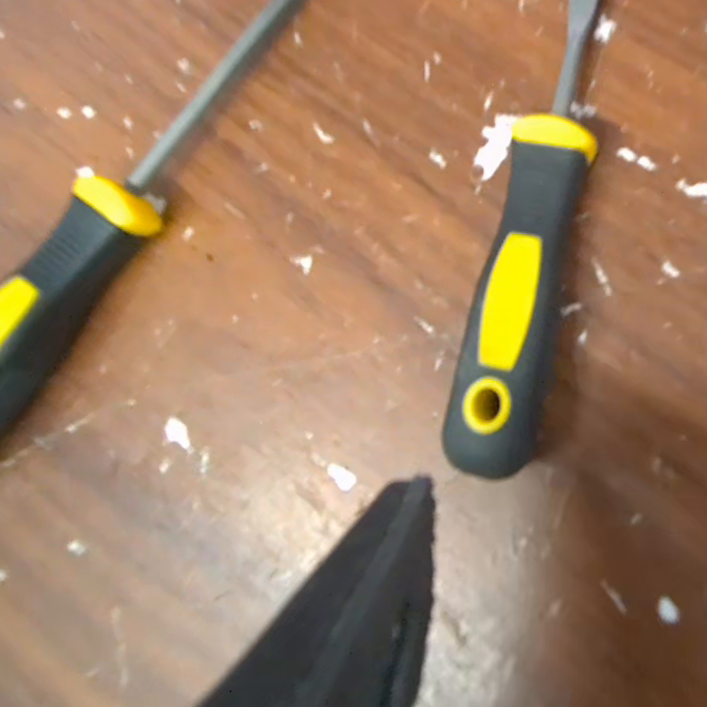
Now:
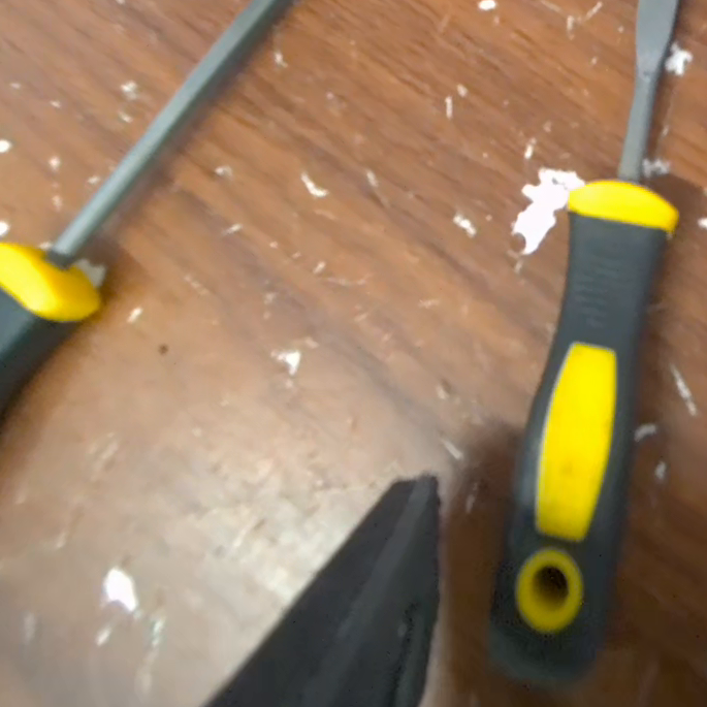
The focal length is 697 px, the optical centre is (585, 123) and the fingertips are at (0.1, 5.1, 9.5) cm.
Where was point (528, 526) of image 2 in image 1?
[473, 361]
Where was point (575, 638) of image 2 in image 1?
[504, 437]
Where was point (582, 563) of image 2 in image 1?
[512, 387]
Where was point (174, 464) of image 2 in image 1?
[217, 342]
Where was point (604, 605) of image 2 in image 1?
[528, 419]
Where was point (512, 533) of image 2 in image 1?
[461, 367]
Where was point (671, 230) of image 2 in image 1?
[591, 154]
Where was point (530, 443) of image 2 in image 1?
[476, 305]
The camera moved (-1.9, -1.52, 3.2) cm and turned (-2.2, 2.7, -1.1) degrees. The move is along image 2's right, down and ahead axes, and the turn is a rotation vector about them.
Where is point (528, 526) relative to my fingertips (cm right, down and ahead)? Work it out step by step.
Same point in image 1: (473, 361)
Lens distortion: small
With the camera's turn undone = (473, 361) rotated by (2.2, -2.7, 1.1) degrees = (436, 331)
Shift in y = 331 - 526 = -195 px
Pixels from centre = 331 - 123 = 208 px
Depth = (focal length * move down - pixels from centre * move ahead) / shift = (697 * (-1.52) - 208 * 3.2) / (-195) = (-1059.44 - 665.6) / (-195) = -1725.04 / (-195) = 8.8 cm
Right of the camera ~ -0.7 cm
Down from the camera ~ 4.8 cm
From the fingertips = (right, down, depth) - fingertips = (-0.7, 4.8, 8.8) - (0.1, 5.1, 9.5) = (-0.8, -0.3, -0.7) cm
Would the fingertips close on that exact spot? yes
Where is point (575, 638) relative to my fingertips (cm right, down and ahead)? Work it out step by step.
Same point in image 1: (504, 437)
Lens distortion: small
With the camera's turn undone = (504, 437) rotated by (2.2, -2.7, 1.1) degrees = (466, 405)
Shift in y = 405 - 638 = -233 px
Pixels from centre = 405 - 123 = 282 px
Depth = (focal length * move down - pixels from centre * move ahead) / shift = (697 * (-1.52) - 282 * 3.2) / (-233) = (-1059.44 - 902.4) / (-233) = -1961.84 / (-233) = 8.4 cm
Right of the camera ~ -0.1 cm
Down from the camera ~ 5.8 cm
From the fingertips = (right, down, depth) - fingertips = (-0.1, 5.8, 8.4) - (0.1, 5.1, 9.5) = (-0.2, 0.7, -1.1) cm
Would the fingertips close on that exact spot? yes
